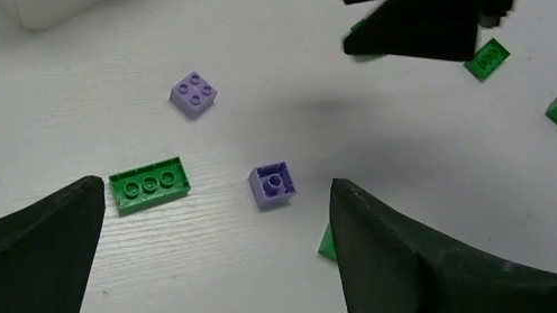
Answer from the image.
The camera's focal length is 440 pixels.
End to end, the green studded plastic brick near (147,186) spans about 0.06 m.
To fit around the green studded plastic brick near (147,186), the fingers should spread 0.03 m.
The green studded plastic brick near (147,186) lies at roughly 0.38 m from the camera.
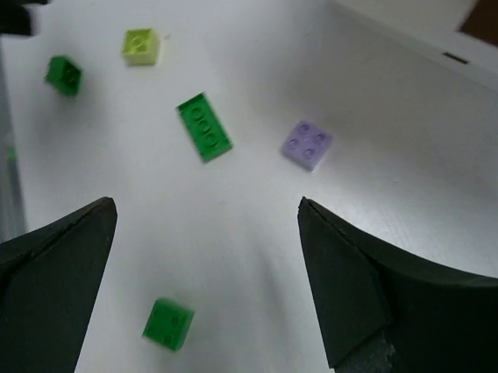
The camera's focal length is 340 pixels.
To fit around the small green brick near (212,141), the fingers should spread 0.03 m.
The small green brick near (212,141) lies at roughly 0.33 m from the camera.
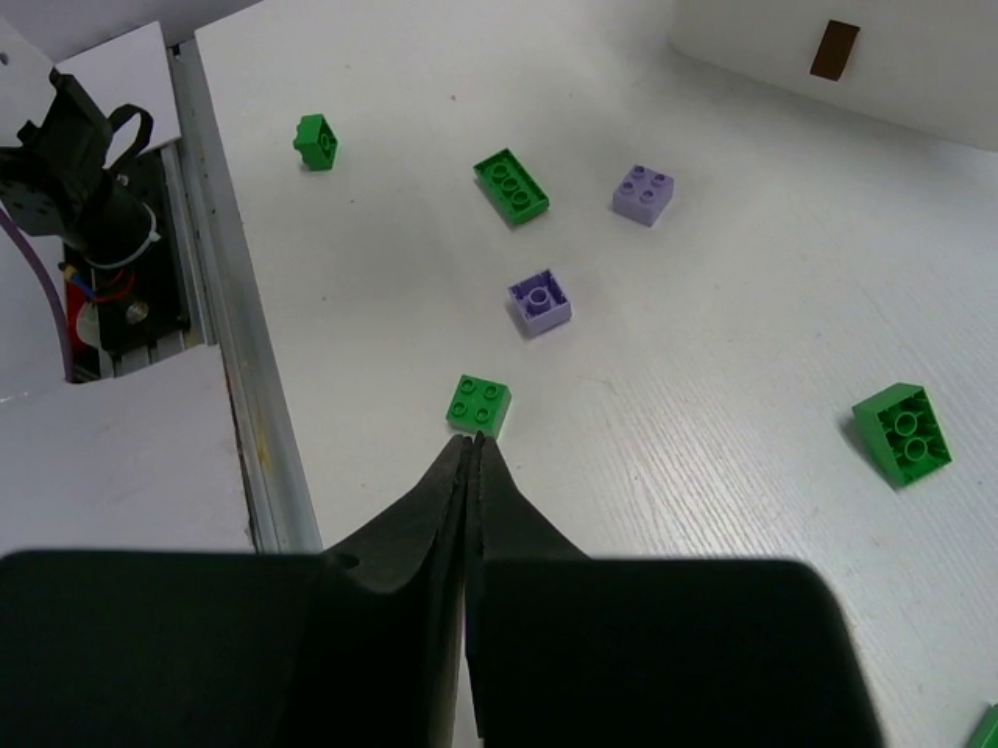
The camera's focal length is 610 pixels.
The green studded plastic brick near (898,427) lies at roughly 0.34 m from the camera.
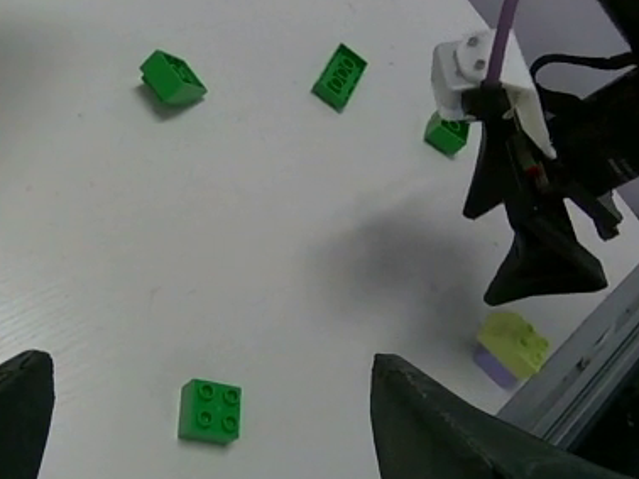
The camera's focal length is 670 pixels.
The pale yellow-green brick near (509,337) lies at roughly 0.50 m from the camera.
